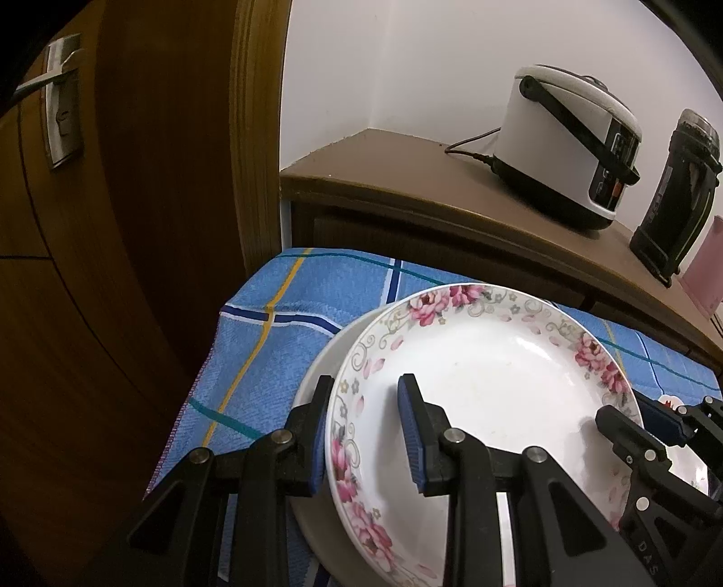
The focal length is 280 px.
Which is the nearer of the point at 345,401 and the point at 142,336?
the point at 345,401

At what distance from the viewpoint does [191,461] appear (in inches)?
2.35

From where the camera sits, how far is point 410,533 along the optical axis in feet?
0.259

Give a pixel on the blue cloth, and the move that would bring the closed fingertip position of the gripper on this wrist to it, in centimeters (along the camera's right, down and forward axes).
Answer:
(279, 316), offset (-5.5, -3.1, 4.8)

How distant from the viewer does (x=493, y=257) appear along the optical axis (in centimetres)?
25.4

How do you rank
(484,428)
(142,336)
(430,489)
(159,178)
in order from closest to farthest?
(430,489), (484,428), (159,178), (142,336)

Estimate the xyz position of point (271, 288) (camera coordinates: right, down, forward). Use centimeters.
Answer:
(-7.0, -1.7, 20.1)

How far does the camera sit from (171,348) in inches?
15.33

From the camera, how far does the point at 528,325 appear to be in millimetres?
152

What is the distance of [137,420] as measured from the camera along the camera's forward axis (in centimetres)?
30.8

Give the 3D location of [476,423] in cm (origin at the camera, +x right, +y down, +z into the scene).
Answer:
(5.7, 5.7, 12.2)

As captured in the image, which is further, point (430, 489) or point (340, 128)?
point (340, 128)

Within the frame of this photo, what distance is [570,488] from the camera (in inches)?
1.79

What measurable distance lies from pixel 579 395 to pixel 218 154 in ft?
0.955

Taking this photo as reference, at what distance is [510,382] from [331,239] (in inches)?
8.72

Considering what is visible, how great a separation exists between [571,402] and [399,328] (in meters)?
0.119

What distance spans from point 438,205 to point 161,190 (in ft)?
0.842

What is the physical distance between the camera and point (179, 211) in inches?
7.80
